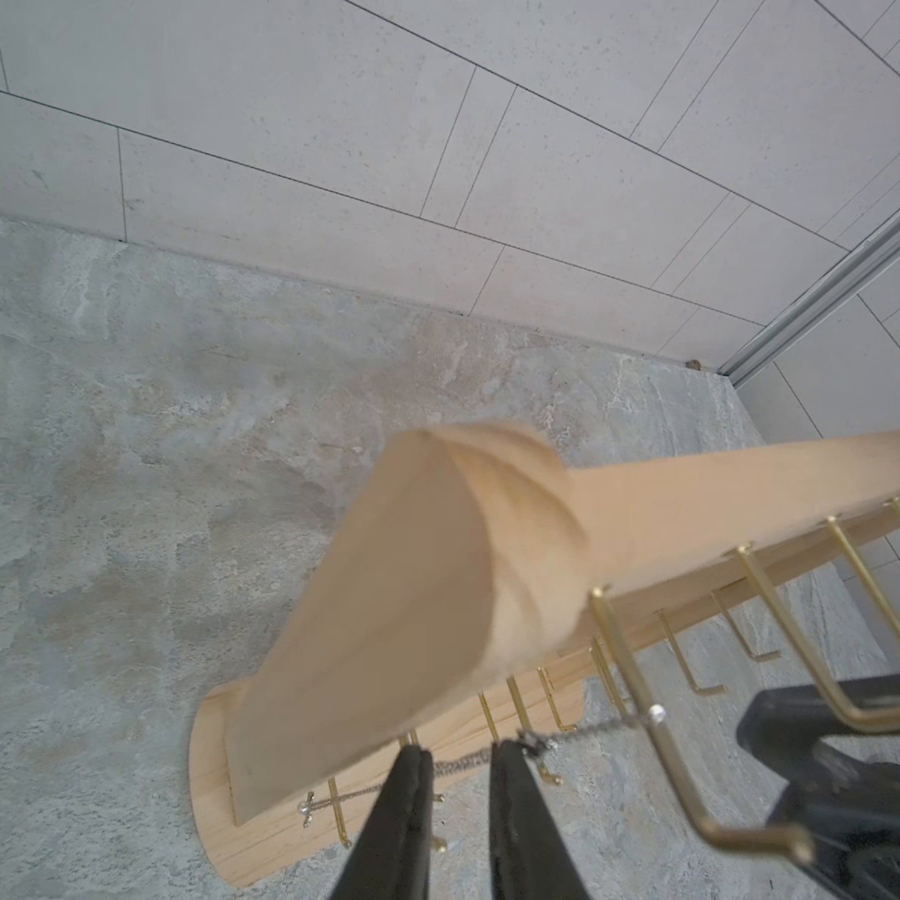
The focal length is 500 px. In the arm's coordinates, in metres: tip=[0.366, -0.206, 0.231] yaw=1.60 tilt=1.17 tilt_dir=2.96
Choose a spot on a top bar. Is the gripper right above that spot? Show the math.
Top bar: pixel (776, 487)
Where the gripper would land: (280, 832)
Error right in the picture ≈ 0.042 m
Error up in the picture ≈ 0.038 m
Picture right, in the arm's axes = (cos(yaw), sin(yaw)) = (cos(1.60), sin(1.60)) = (-0.029, 1.000)
Picture up, in the arm's axes = (-sin(yaw), cos(yaw)) = (-1.000, -0.029)
Move = error right × picture right + error up × picture up = 0.042 × (-0.029, 1.000) + 0.038 × (-1.000, -0.029) = (-0.039, 0.041) m
New position = tip + move = (0.366, -0.206) + (-0.039, 0.041) = (0.327, -0.165) m
Distance to move = √((-0.039)² + 0.041²) = 0.057 m
Lined up (within 0.02 m)? 0.057 ≥ 0.02, so no
